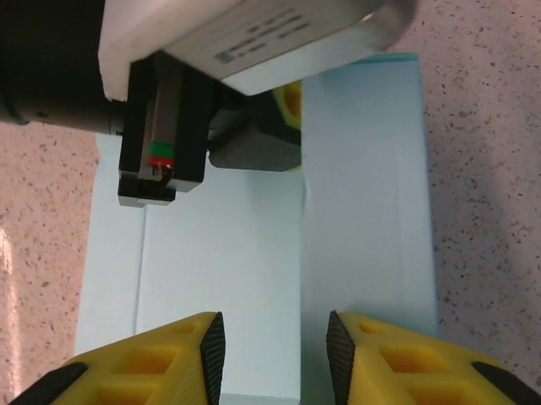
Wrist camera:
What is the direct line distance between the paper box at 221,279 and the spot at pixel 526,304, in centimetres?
17.3 centimetres
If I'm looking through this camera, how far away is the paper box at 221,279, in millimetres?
205 millimetres
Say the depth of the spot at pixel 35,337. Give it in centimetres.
21.3 centimetres
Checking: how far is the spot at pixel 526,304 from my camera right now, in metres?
0.180 metres
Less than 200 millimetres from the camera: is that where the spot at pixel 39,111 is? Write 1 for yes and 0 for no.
1
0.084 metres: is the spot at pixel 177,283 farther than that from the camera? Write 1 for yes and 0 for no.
1
